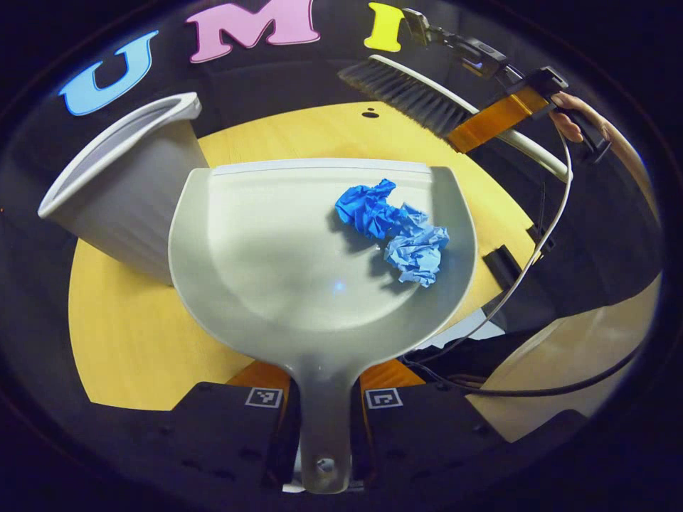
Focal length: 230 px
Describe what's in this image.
A gripper holds a pale dustpan with crumpled blue paper in it over a light wooden table, with a grey bin on the left, a brush held by a second gripper on the right, and colourful letters at the top.
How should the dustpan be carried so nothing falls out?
By the handle, kept level
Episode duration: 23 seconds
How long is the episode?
The episode is 23 seconds long.
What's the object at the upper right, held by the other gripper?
A brush with dark bristles
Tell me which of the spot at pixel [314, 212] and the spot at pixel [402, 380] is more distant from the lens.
The spot at pixel [314, 212].
